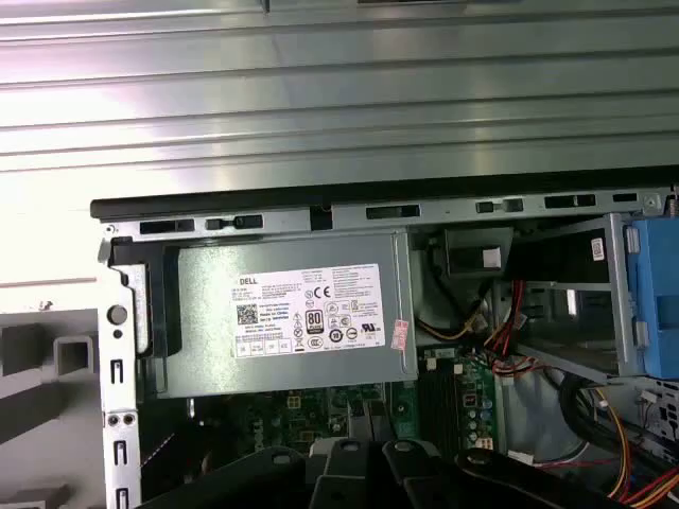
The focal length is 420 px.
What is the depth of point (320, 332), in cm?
21.4
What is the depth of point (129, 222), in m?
0.204
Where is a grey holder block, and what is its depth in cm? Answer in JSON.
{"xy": [22, 341], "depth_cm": 33.6}
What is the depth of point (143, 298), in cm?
20.0
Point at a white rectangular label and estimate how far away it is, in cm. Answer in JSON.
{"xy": [312, 310], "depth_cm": 21.5}
